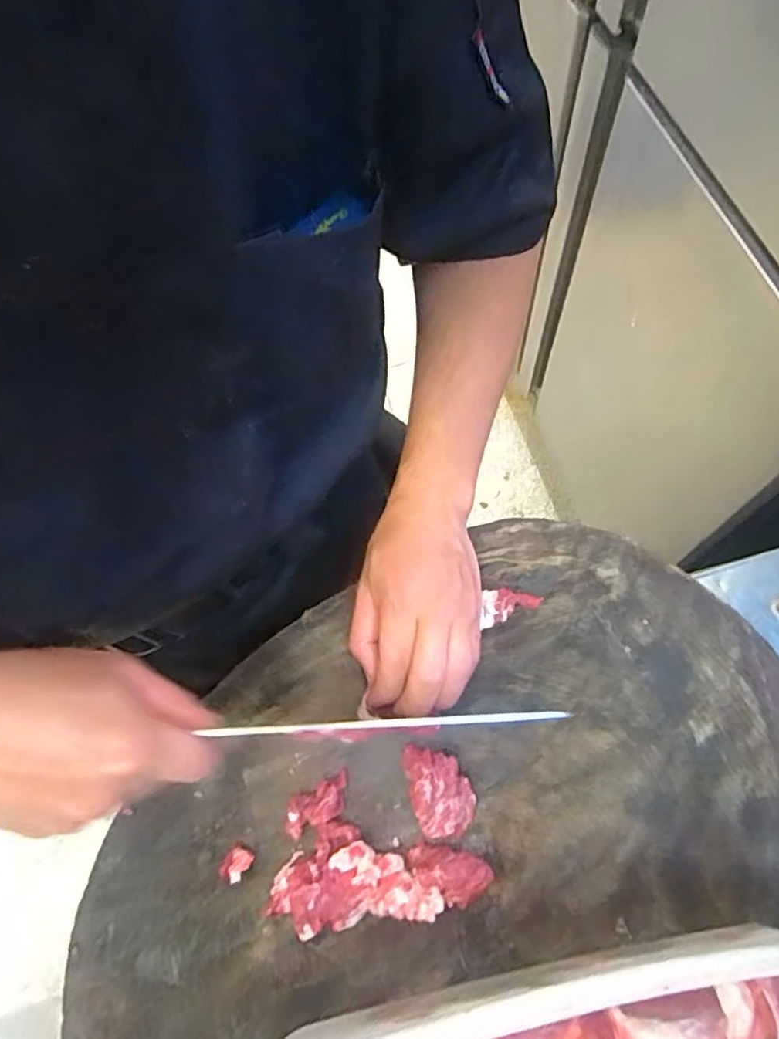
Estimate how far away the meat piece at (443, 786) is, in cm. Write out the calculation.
Endpoints: (425, 746), (446, 839)
True span ≈ 5.8 cm
Apparent span = √((446 - 425)² + (839 - 746)²) = 95 px
Focal length ≈ 590 px
Depth = focal length × true span / apparent span = 590 × 5.8 / 95 = 36.0 cm
